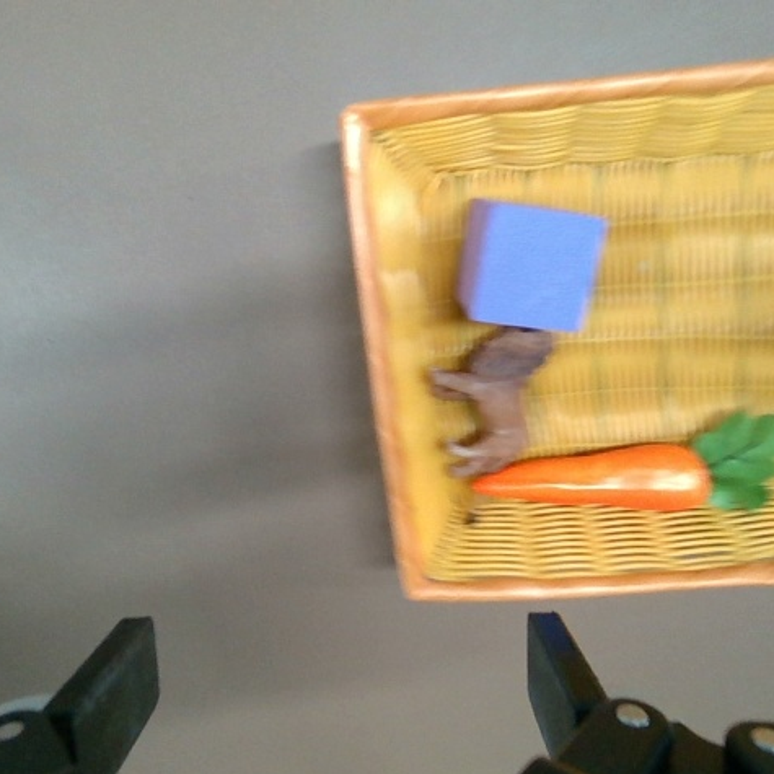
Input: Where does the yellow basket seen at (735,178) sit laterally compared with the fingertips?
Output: For the yellow basket seen at (735,178): 22.2 cm to the right.
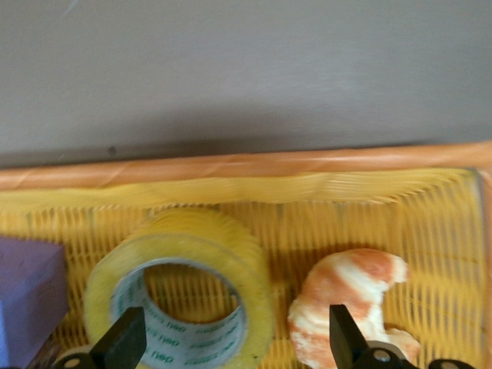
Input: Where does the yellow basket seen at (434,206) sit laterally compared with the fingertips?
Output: For the yellow basket seen at (434,206): 11.5 cm to the right.
